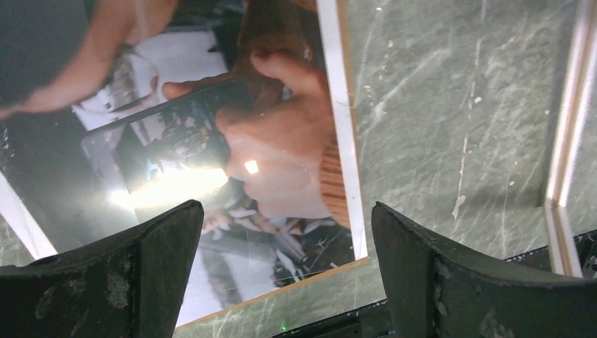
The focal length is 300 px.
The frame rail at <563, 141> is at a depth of thirty-nine centimetres.
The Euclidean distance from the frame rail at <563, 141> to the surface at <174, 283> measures forty-nine centimetres.
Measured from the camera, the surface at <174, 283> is twelve centimetres away.
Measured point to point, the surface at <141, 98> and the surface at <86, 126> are five centimetres apart.
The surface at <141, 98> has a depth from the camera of twenty-four centimetres.
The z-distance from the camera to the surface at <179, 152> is twenty-six centimetres.
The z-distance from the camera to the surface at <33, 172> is twenty-three centimetres.
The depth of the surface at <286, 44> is twenty-five centimetres.
